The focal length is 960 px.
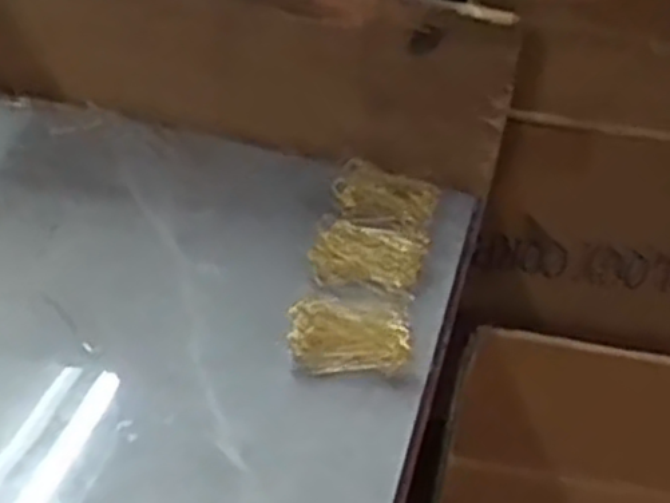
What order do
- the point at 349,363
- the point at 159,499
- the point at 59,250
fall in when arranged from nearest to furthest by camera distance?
the point at 159,499 → the point at 349,363 → the point at 59,250

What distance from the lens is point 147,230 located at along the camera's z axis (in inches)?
26.20

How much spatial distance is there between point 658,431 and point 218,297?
0.36 m

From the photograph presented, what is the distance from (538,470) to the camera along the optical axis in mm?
791

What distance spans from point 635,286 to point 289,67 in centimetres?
34.5

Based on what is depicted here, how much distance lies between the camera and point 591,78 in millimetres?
730

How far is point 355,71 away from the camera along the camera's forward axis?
0.71m

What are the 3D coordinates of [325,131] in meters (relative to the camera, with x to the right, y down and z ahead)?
(-0.007, -0.095, 0.758)

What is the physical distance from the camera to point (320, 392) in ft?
1.82

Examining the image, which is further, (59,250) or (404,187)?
(404,187)

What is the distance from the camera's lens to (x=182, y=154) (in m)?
0.72

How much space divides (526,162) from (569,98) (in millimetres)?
64

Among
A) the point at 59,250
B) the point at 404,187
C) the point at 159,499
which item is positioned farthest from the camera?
the point at 404,187

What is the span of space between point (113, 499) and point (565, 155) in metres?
0.46

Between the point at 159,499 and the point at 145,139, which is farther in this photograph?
the point at 145,139

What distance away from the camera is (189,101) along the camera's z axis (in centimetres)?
78.7

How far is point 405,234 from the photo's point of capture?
0.65 meters

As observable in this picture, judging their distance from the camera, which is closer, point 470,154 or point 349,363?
point 349,363

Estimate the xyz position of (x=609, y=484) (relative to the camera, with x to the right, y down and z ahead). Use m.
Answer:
(0.224, 0.191, 0.775)

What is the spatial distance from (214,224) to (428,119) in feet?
0.59

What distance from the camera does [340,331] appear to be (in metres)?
0.57

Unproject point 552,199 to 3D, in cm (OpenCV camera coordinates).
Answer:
(19.4, -4.6, 84.7)

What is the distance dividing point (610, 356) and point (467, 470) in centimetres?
18.6
